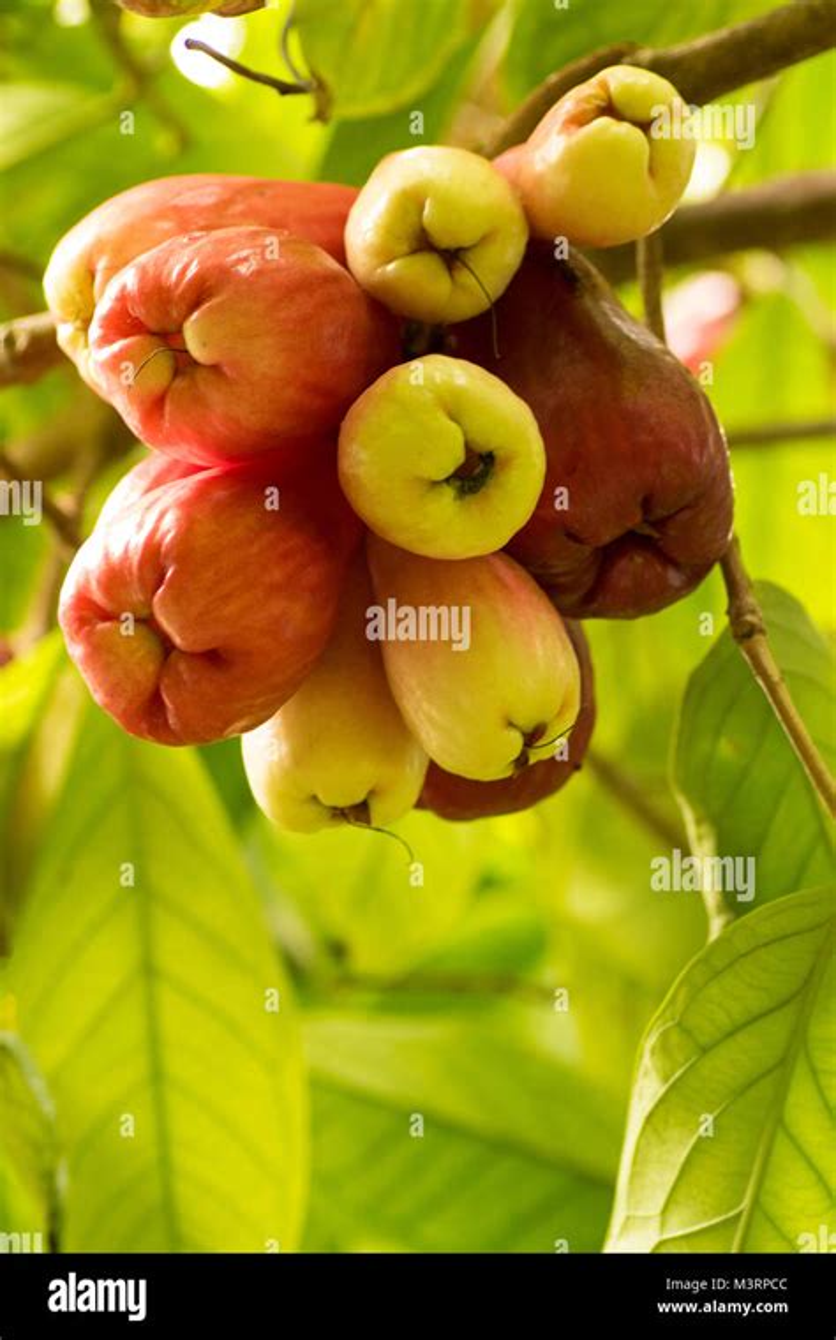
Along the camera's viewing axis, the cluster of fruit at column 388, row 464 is four hundred fifty-two millimetres out.
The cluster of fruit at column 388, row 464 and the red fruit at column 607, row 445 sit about forty-seven millimetres from each other.
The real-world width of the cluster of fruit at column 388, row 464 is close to one hundred twenty-six millimetres.
